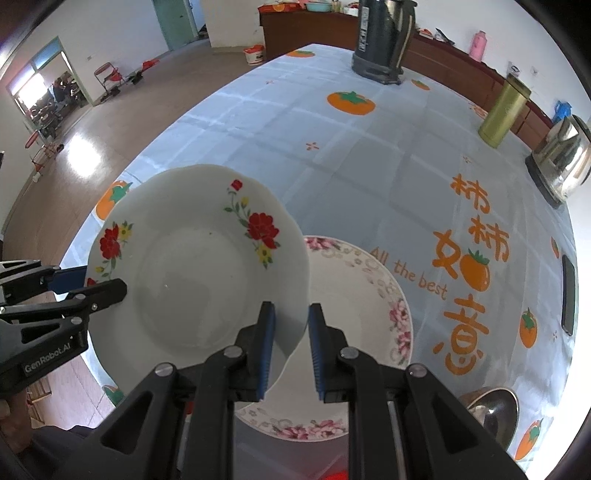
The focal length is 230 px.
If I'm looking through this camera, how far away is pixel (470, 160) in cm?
28.1 cm.
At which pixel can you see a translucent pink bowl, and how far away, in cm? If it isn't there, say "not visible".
not visible
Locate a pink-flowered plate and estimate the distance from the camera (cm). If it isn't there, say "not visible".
(369, 303), 18.3 cm
